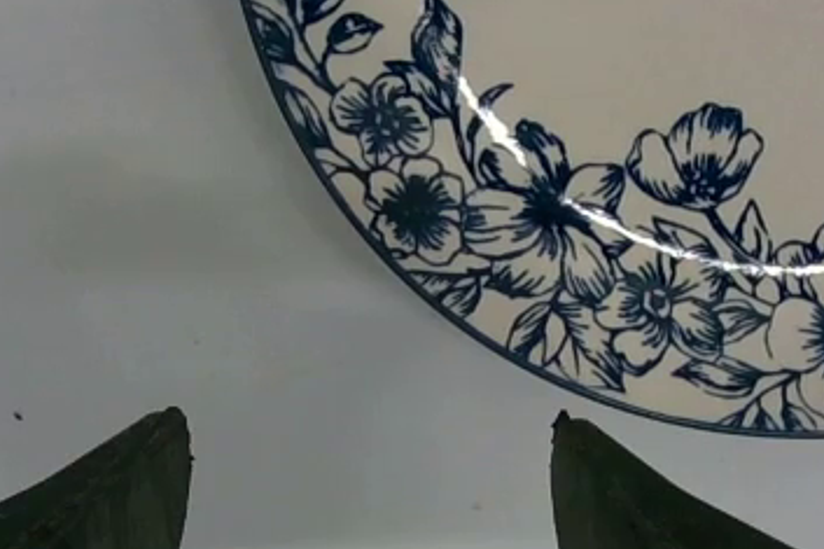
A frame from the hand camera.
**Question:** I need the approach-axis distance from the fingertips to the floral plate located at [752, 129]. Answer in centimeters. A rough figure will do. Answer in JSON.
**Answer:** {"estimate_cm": 7}

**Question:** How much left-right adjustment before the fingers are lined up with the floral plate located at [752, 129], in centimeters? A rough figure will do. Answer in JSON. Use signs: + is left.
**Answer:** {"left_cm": -8}

